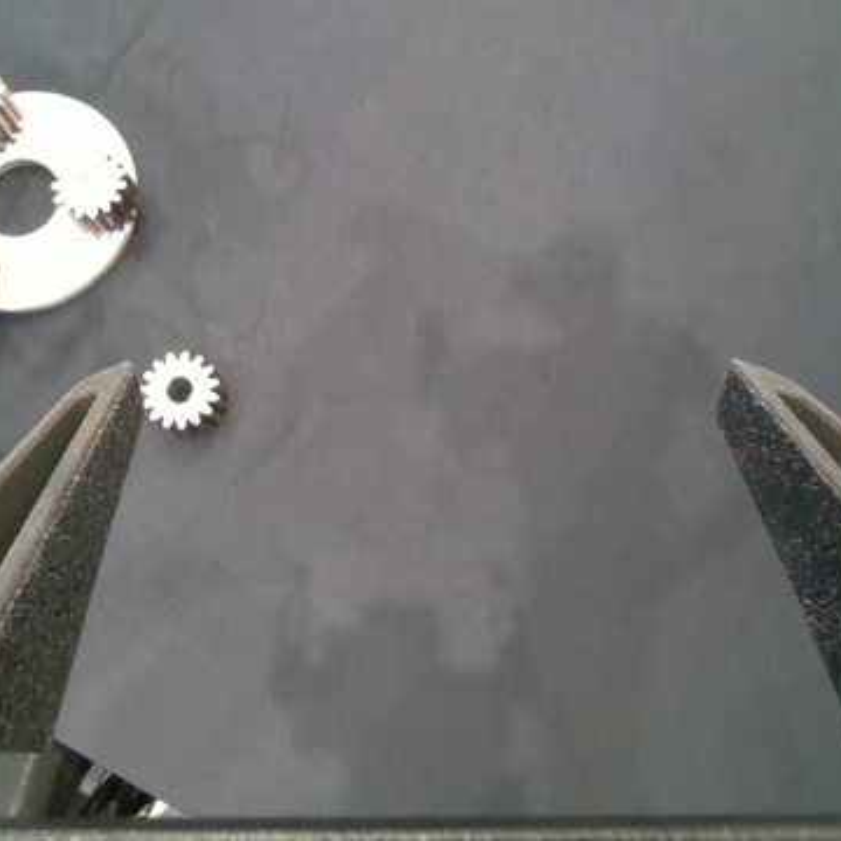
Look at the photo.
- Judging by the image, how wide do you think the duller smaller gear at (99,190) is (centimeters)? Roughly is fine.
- 4 centimeters
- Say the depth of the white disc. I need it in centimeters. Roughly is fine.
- 44 centimeters
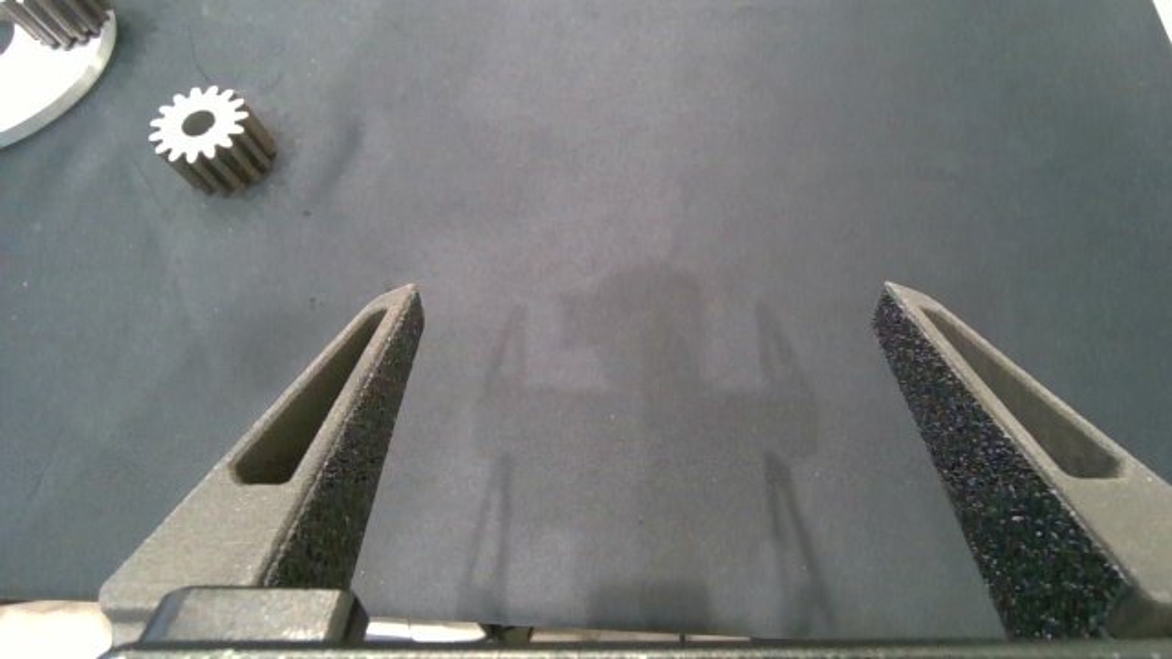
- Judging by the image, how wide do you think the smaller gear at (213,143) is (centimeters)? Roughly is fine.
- 4 centimeters
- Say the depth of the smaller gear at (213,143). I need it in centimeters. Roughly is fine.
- 25 centimeters
